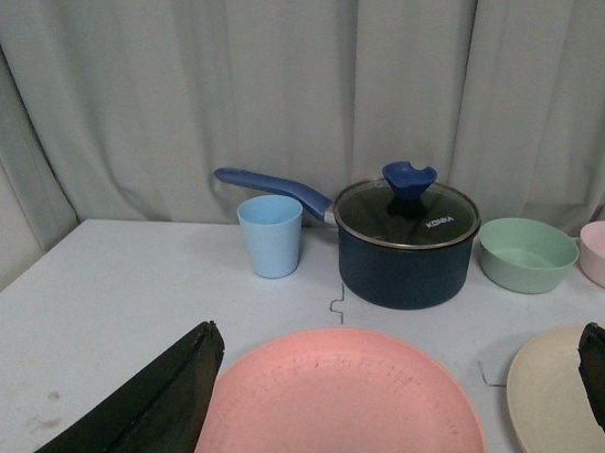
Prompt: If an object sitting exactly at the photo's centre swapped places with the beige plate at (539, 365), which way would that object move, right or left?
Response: right

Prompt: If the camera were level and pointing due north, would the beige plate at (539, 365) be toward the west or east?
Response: east

